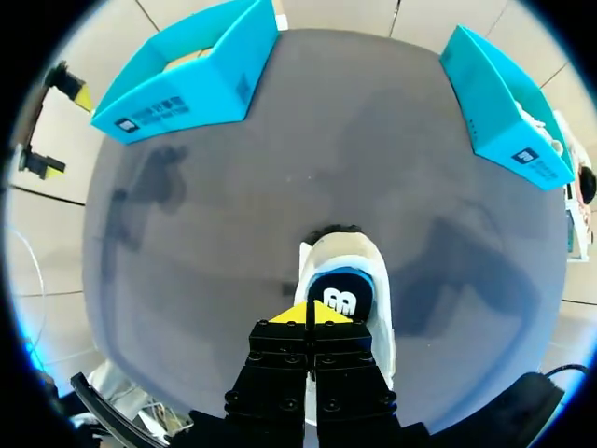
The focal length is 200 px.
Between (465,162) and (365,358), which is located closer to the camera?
(365,358)

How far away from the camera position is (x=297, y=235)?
25.0 cm

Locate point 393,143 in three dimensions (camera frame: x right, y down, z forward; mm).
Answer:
(122, -129, 256)

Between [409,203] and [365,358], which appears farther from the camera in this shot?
[409,203]

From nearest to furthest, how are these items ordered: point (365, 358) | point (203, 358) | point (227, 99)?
point (365, 358) → point (227, 99) → point (203, 358)

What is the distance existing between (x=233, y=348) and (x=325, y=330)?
24.0 cm

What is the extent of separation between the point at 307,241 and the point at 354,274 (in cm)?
12.4

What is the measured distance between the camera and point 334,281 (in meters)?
0.138

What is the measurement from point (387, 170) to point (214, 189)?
9.91 inches

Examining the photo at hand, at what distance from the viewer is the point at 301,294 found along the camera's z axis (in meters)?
0.152

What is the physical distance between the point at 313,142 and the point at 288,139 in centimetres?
3.7

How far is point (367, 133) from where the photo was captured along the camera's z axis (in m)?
0.258

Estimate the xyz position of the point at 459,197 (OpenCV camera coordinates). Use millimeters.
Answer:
(235, -51, 245)

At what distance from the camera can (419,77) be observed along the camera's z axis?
0.875 feet

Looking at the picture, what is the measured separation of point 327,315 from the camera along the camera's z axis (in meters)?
0.098

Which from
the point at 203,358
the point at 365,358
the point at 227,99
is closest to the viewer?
the point at 365,358

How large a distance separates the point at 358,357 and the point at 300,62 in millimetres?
434

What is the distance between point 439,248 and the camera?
0.240 meters

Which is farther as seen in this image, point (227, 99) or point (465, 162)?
point (465, 162)

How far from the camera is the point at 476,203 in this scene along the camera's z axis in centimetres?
24.3

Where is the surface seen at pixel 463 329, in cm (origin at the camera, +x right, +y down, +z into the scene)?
(25.7, 17.0, 22.6)

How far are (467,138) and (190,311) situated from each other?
569 millimetres

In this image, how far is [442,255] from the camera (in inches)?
9.42
